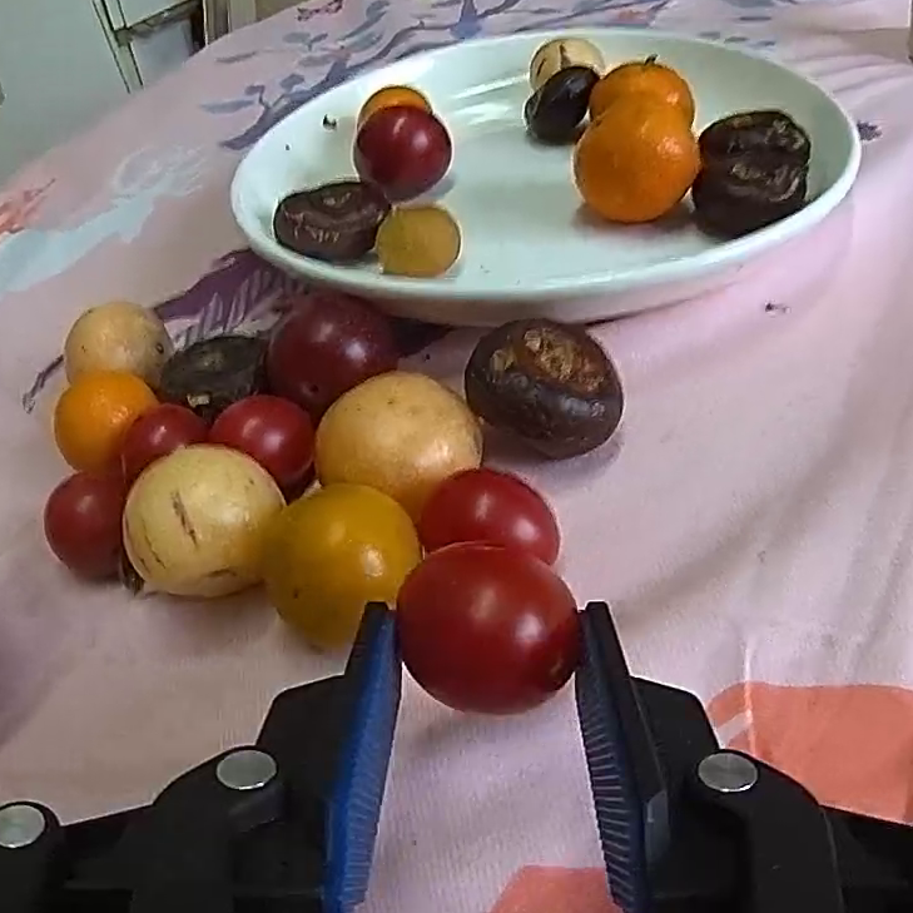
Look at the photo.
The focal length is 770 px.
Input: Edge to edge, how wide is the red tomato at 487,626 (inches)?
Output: 1.1 inches
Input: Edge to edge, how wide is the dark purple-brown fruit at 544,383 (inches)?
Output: 1.6 inches
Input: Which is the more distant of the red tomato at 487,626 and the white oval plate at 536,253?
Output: the white oval plate
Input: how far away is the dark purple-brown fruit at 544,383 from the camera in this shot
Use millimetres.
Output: 196 millimetres
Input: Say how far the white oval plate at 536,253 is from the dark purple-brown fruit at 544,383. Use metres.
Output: 0.095 metres
